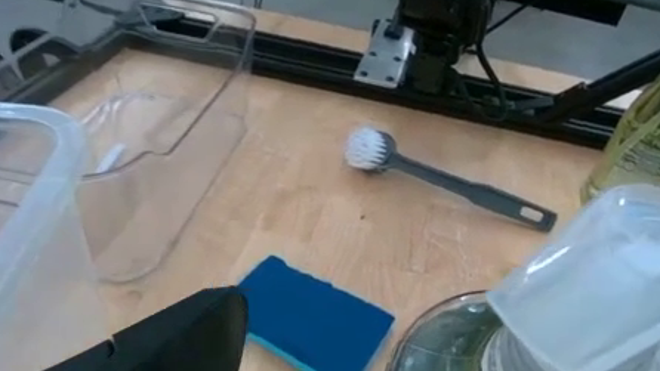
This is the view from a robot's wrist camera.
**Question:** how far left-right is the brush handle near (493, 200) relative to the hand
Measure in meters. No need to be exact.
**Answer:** right by 0.10 meters

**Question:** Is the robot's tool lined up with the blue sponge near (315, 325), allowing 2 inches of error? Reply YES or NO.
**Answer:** NO

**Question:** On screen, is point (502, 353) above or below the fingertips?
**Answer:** below

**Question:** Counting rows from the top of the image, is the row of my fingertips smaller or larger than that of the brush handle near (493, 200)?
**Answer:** larger

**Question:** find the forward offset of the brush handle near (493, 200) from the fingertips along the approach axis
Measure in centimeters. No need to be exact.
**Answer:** around 31 centimeters

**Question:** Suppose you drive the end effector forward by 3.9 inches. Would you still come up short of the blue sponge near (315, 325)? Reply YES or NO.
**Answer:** YES

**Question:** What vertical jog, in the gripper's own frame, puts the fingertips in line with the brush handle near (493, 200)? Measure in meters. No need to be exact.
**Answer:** down by 0.09 meters

